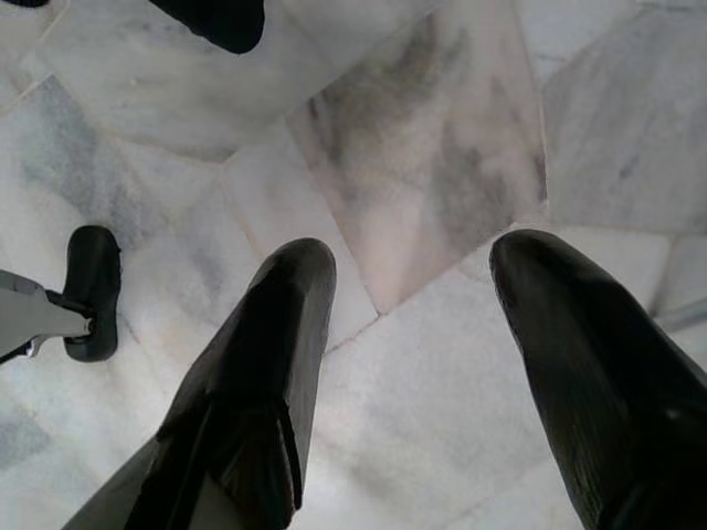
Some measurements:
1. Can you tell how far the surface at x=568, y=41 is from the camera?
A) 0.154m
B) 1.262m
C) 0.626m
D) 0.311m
C
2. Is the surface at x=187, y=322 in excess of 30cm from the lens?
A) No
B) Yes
B
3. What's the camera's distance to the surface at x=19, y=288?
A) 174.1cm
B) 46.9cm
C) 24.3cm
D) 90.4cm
B
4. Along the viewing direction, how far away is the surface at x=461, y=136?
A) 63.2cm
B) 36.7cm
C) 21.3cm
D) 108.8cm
A
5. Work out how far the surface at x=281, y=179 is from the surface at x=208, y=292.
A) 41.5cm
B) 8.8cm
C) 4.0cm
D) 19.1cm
D
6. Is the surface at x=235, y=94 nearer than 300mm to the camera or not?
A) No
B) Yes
A
